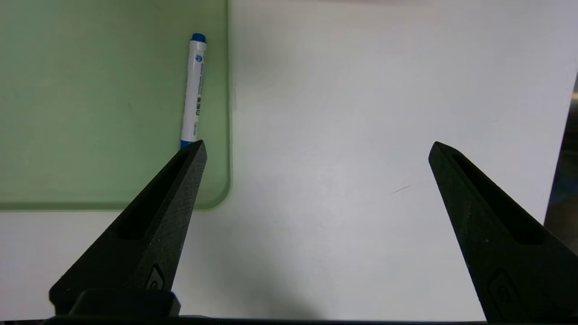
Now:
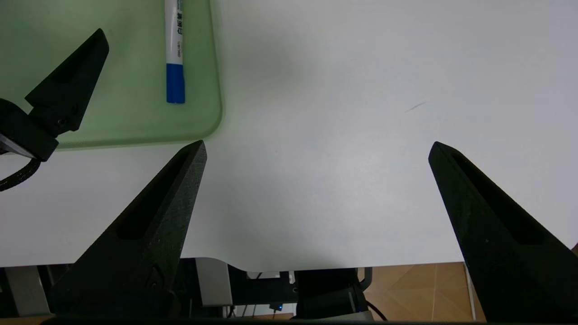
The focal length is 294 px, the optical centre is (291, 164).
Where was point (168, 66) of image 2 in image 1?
[183, 143]
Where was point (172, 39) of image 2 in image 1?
[190, 119]
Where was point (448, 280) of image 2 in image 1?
hidden
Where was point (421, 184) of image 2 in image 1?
[402, 253]
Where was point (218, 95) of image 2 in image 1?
[227, 169]
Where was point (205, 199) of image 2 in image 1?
[205, 261]
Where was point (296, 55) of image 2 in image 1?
[301, 139]
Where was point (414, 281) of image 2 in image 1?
hidden
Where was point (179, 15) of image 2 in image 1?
[199, 99]
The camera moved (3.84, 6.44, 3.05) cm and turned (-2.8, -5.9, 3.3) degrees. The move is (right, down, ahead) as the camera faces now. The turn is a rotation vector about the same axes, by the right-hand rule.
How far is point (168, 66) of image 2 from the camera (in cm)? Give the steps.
Same point in image 1: (183, 143)
Lens distortion: small
With the camera's turn undone = (183, 143) rotated by (2.8, 5.9, -3.3) degrees = (214, 135)
Parallax in y = 135 - 66 = 69 px
Pixels from centre = 135 - 164 = -29 px
Depth = (focal length · move down - pixels from centre · move ahead) / parallax = (294 · 6.44 - (-29) · 3.05) / 69 = (1893.36 - (-88.45)) / 69 = 1981.81 / 69 = 28.7 cm
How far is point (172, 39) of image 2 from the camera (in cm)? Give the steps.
Same point in image 1: (190, 119)
Lens distortion: small
With the camera's turn undone = (190, 119) rotated by (2.8, 5.9, -3.3) degrees = (219, 111)
Parallax in y = 111 - 39 = 72 px
Pixels from centre = 111 - 164 = -53 px
Depth = (focal length · move down - pixels from centre · move ahead) / parallax = (294 · 6.44 - (-53) · 3.05) / 72 = (1893.36 - (-161.65)) / 72 = 2055.01 / 72 = 28.5 cm
